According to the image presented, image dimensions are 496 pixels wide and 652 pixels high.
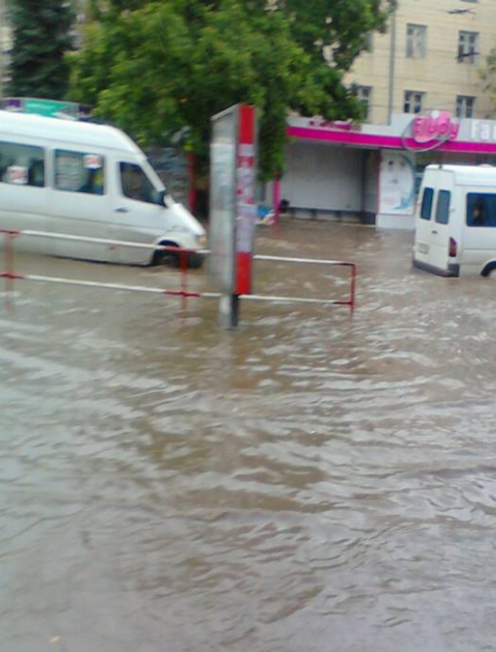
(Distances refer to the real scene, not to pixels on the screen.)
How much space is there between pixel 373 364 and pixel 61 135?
8123 millimetres

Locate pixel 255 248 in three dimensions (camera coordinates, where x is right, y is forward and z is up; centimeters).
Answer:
(19, 2202, 192)

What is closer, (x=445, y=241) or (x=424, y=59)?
(x=445, y=241)

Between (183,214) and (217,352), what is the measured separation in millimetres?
6668

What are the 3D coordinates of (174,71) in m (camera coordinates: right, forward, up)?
(-1.78, 21.80, 6.22)

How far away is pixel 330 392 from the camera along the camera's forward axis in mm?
8287

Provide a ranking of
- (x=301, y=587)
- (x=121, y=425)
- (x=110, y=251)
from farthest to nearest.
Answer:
(x=110, y=251), (x=121, y=425), (x=301, y=587)

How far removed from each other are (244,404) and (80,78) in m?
19.0

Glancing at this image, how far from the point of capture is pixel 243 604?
4290mm

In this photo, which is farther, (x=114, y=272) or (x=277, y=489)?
(x=114, y=272)

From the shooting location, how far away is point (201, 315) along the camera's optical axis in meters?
11.6

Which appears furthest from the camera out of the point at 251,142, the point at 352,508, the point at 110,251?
the point at 110,251

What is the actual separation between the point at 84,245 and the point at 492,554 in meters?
11.6

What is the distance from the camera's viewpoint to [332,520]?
17.5ft

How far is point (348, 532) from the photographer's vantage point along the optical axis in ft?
17.0

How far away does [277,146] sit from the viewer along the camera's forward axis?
25.4 m

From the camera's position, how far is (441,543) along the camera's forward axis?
16.7 feet

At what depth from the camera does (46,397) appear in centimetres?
759

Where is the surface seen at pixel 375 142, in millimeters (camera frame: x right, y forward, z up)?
(4525, 31461, 6519)

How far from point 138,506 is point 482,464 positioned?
261cm

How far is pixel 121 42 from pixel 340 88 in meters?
7.61

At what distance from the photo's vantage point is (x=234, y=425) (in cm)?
711

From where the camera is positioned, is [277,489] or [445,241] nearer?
[277,489]
